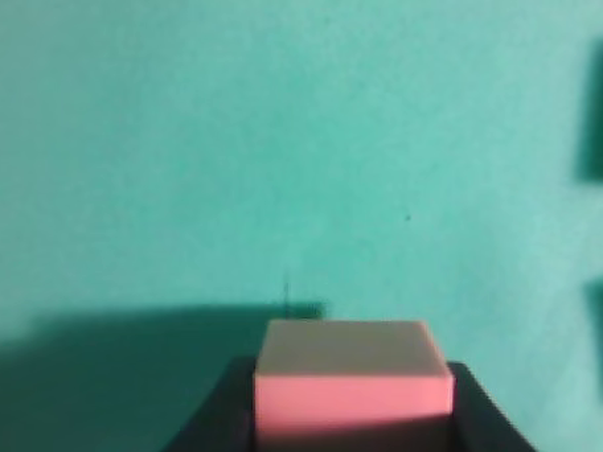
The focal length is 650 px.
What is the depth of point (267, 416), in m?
0.097
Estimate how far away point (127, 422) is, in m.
0.143
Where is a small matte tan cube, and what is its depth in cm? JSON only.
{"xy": [353, 395], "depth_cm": 10.0}
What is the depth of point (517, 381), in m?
0.153
